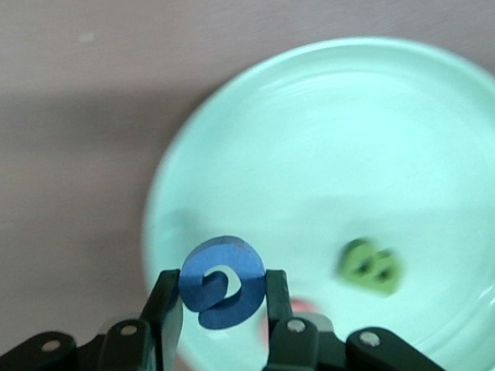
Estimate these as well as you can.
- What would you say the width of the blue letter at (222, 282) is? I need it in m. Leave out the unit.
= 0.031
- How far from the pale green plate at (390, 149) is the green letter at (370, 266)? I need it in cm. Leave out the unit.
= 6.2
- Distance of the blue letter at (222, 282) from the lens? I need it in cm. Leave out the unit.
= 15.1
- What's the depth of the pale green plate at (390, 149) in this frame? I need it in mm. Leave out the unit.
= 214
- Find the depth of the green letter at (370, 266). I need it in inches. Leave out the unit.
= 8.6
